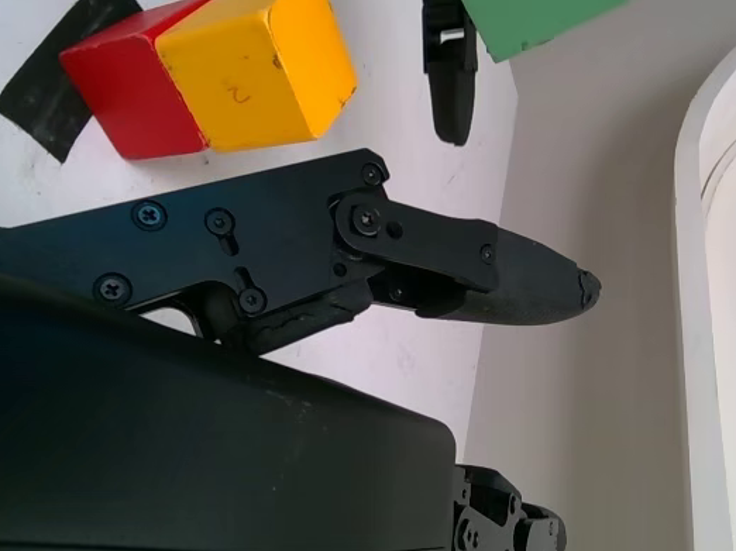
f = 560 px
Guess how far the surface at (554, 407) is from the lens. 64.4 centimetres
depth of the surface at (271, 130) 20.4 centimetres
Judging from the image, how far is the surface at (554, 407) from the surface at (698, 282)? 21.5 centimetres
